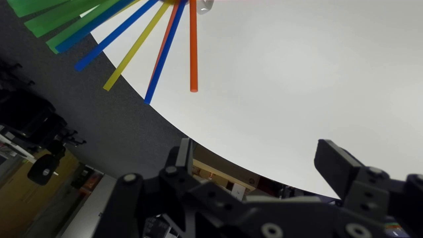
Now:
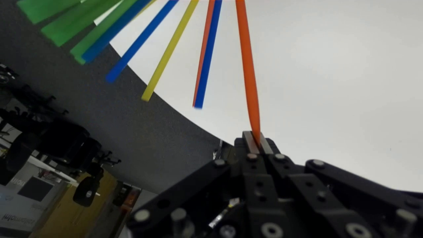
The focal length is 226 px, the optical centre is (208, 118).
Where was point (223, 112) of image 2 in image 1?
[187, 108]
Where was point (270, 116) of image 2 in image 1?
[226, 117]
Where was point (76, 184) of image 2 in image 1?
[33, 160]
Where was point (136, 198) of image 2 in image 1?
[97, 182]
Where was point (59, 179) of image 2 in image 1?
[14, 153]
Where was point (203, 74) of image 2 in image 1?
[156, 76]
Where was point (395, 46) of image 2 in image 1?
[320, 76]
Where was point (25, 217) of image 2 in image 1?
out of view
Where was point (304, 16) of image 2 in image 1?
[255, 39]
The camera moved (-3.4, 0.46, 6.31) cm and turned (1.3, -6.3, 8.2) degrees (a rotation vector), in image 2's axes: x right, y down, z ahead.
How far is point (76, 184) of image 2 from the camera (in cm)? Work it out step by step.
In image 1: (33, 160)
Lens distortion: small
With the camera's turn undone = (33, 160) rotated by (-1.3, 6.3, -8.2) degrees = (76, 183)
Shift in y = 183 − 184 = -1 px, too small to triangulate
Depth ≈ 426.9 cm
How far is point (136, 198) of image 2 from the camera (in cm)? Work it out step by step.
In image 1: (97, 182)
Lens distortion: small
With the camera's turn undone = (97, 182) rotated by (-1.3, 6.3, -8.2) degrees = (136, 198)
Shift in x = 136 − 136 = 0 px, too small to triangulate
Depth ≈ 631.1 cm
